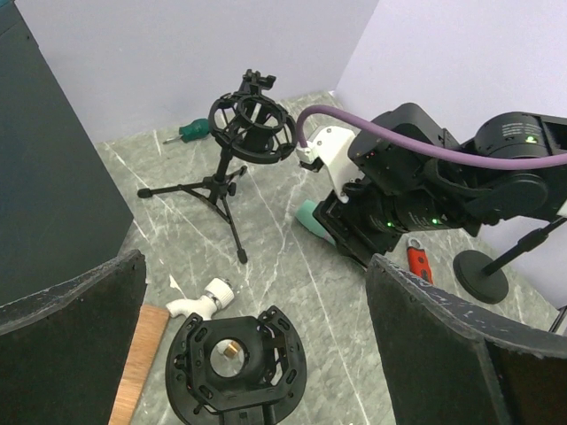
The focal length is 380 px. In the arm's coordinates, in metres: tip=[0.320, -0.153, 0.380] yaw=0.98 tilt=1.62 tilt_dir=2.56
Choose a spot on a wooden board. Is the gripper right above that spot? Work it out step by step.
Wooden board: pixel (153, 316)
Going straight down, the gripper lands at: (198, 380)
Error right in the picture ≈ -0.044 m
Error up in the picture ≈ 0.136 m
Picture right, in the arm's axes = (cos(yaw), sin(yaw)) = (cos(0.98), sin(0.98)) = (0.557, 0.830)
Picture up, in the arm's axes = (-sin(yaw), cos(yaw)) = (-0.830, 0.557)
Move = error right × picture right + error up × picture up = -0.044 × (0.557, 0.830) + 0.136 × (-0.830, 0.557) = (-0.137, 0.039) m
Target = tip + move = (0.320, -0.153) + (-0.137, 0.039) = (0.183, -0.114) m
Distance to move = √((-0.137)² + 0.039²) = 0.142 m
Lined up (within 0.02 m)? 0.142 ≥ 0.02, so no
